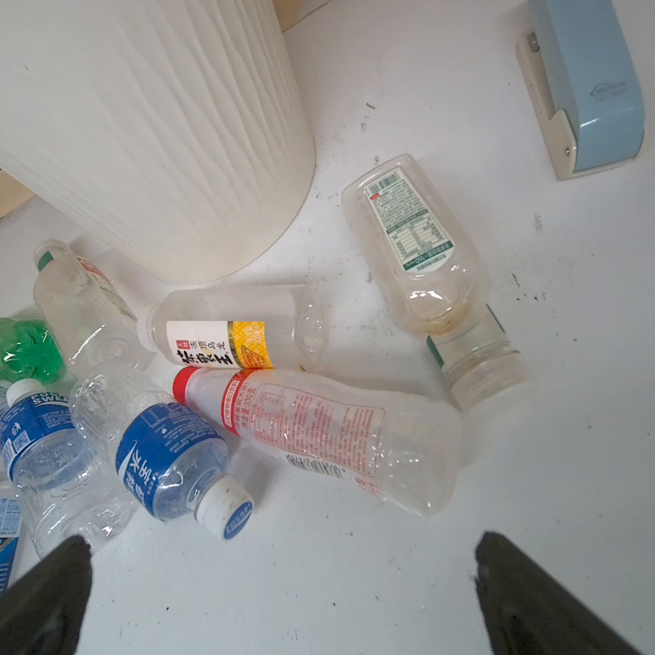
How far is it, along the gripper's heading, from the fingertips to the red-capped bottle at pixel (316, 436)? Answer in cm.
10.5
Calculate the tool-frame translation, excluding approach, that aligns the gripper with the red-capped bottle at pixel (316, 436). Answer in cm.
1.9 to the right, 5.5 down
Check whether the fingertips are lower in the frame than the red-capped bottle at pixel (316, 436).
yes
